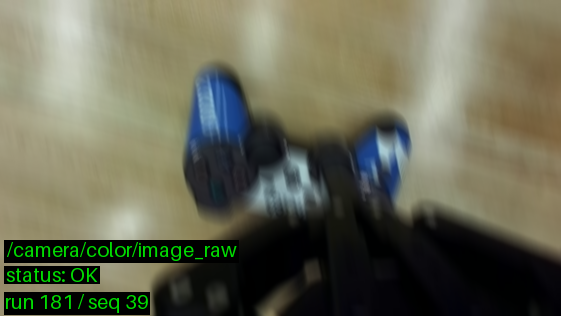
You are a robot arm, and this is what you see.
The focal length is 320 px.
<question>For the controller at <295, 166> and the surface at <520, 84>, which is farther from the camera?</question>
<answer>The surface at <520, 84>.</answer>
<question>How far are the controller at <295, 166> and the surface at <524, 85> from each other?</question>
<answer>Approx. 0.186 metres.</answer>
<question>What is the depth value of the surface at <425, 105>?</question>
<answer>Approx. 0.242 metres.</answer>
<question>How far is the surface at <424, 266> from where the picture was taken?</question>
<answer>Approx. 0.087 metres.</answer>
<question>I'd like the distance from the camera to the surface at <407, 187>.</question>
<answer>Approx. 0.255 metres.</answer>
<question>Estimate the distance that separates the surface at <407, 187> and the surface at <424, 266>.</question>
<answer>Approx. 0.179 metres.</answer>
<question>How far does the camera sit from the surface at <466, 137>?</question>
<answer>Approx. 0.248 metres.</answer>
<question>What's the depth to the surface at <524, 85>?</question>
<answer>Approx. 0.240 metres.</answer>
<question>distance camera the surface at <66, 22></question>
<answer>Approx. 0.225 metres.</answer>
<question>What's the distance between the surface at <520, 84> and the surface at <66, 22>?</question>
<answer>Approx. 0.330 metres.</answer>
